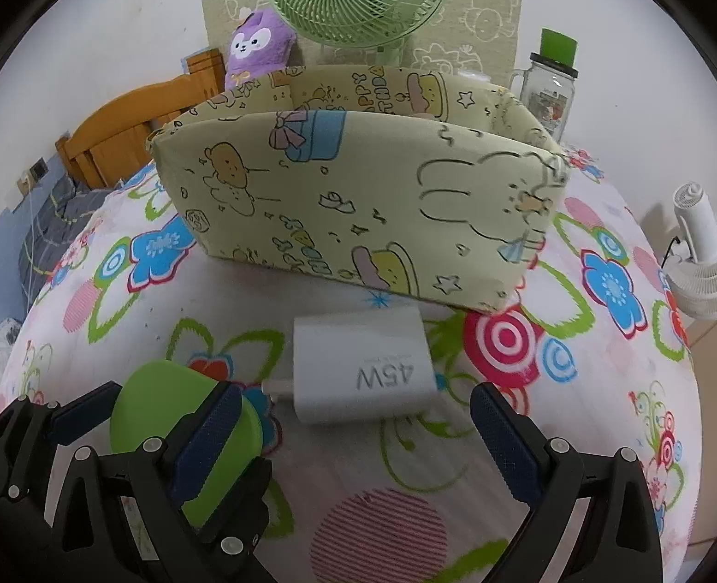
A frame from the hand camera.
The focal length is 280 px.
[request] How far is the white charger near <362, 371> from me, looking through this camera?
1: 15.6 centimetres
2: 10.6 centimetres
[reply] 2
[request] Please tell me the depth of the surface at <414, 63> as seen from the camera.
1: 17.8 centimetres
2: 37.0 centimetres
3: 8.5 centimetres
[reply] 2
[request] Depth of the surface at <382, 90> from the viewer?
1: 18.5 centimetres
2: 8.7 centimetres
[reply] 1
